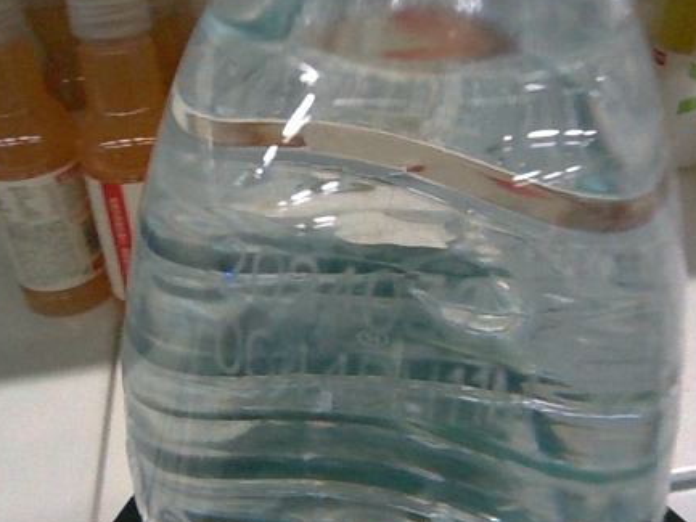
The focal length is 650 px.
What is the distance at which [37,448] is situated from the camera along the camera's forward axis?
327 mm

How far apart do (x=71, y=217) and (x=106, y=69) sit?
0.10m

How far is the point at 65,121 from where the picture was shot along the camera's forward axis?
358mm

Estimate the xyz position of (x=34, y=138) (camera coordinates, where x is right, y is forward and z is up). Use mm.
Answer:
(-176, 346, 69)

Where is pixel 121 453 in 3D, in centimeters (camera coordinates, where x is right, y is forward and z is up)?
(-11.7, 32.4, -10.0)

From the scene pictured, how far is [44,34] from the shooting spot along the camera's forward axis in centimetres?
35.7

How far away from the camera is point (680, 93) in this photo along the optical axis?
0.53 metres

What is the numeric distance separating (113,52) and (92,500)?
0.22 meters

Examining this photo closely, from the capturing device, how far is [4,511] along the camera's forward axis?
0.30 m

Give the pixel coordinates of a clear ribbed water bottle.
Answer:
(405, 334)

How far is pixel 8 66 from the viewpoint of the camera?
331 millimetres

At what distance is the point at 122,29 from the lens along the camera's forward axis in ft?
1.00

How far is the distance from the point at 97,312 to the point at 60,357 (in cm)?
4.2

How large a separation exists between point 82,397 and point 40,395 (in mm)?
25

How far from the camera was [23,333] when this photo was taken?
398mm
